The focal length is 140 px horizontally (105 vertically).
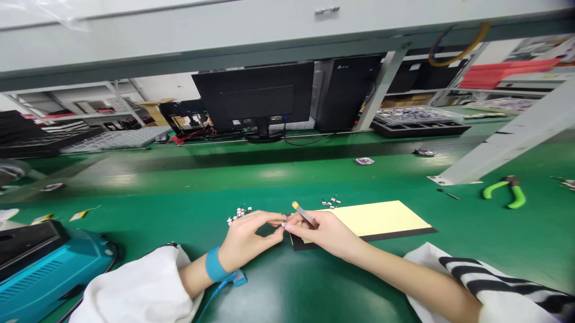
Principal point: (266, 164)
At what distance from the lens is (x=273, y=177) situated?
430mm

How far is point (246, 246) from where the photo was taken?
0.188 m

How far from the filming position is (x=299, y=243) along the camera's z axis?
250mm

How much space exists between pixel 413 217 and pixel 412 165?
245mm

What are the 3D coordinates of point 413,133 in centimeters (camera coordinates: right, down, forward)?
(60.1, -17.0, 57.0)

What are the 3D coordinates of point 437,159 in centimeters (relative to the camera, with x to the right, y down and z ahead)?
(54.0, -2.0, 44.0)

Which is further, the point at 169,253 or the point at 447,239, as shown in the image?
the point at 447,239

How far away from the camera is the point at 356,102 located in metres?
0.576

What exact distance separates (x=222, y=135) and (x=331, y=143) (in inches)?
21.31

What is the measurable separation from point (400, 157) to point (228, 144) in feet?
2.233

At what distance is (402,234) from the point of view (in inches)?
10.25

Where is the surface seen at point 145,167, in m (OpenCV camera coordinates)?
(-0.510, 0.016, 0.581)

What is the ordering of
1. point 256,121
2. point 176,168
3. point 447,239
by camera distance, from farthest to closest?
point 256,121
point 176,168
point 447,239

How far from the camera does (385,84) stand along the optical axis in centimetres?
50.7

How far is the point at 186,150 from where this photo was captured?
69.4cm

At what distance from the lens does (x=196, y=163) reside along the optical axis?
24.03 inches

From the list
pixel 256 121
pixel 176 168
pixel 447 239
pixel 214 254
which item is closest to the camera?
pixel 214 254

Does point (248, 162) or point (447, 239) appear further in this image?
point (248, 162)

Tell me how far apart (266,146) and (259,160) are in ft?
0.310

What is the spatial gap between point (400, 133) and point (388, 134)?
4.2cm

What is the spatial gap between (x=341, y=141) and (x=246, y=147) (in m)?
0.429

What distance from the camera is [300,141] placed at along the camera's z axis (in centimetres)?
62.3
